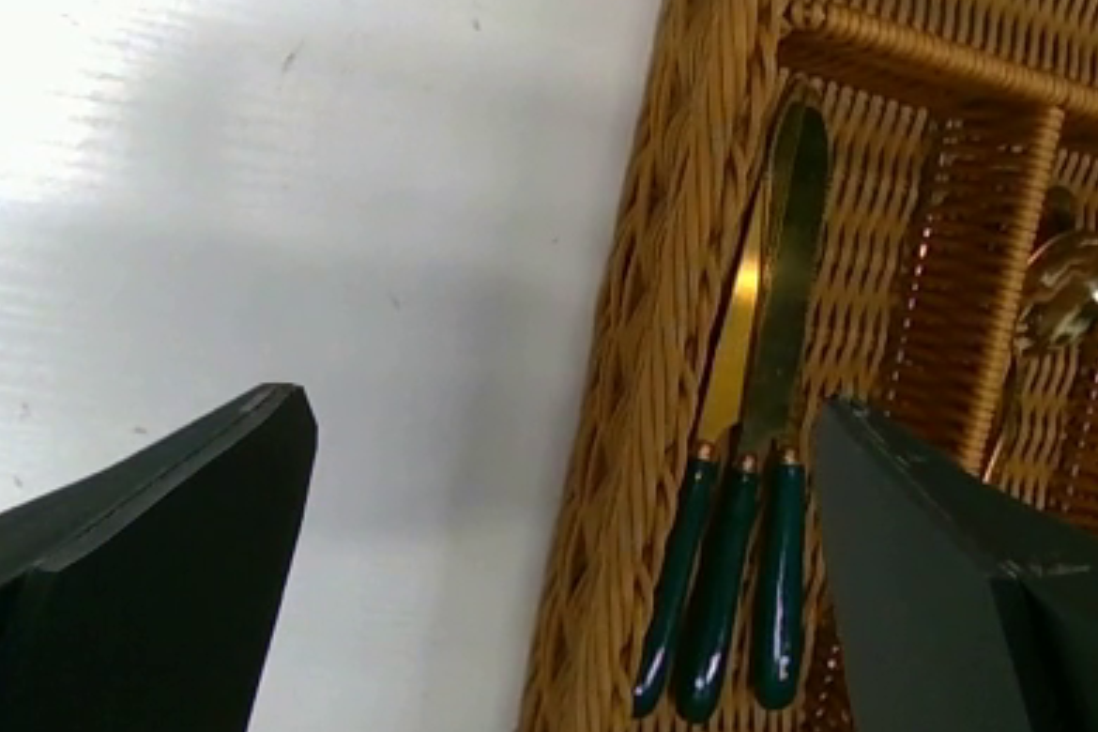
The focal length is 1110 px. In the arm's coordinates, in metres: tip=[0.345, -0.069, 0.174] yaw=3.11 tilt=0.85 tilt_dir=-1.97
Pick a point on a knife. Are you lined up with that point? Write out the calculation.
Knife: pixel (795, 190)
Spot straight below the gripper: (349, 293)
Gap right in the image ≈ 0.128 m
Gap up in the image ≈ 0.028 m
Image right, in the arm's axes = (cos(yaw), sin(yaw)) = (cos(3.11), sin(3.11)) = (-1.000, 0.032)
Image up, in the arm's axes = (-sin(yaw), cos(yaw)) = (-0.032, -1.000)
Move = gap right * image right + gap up * image up = 0.128 * (-1.000, 0.032) + 0.028 * (-0.032, -1.000) = (-0.129, -0.024) m
Target = tip + move = (0.345, -0.069) + (-0.129, -0.024) = (0.216, -0.093) m
Distance to move = sqrt((-0.129)^2 + (-0.024)^2) = 0.131 m
Lined up (within 0.02 m)? 0.131 >= 0.02, so no
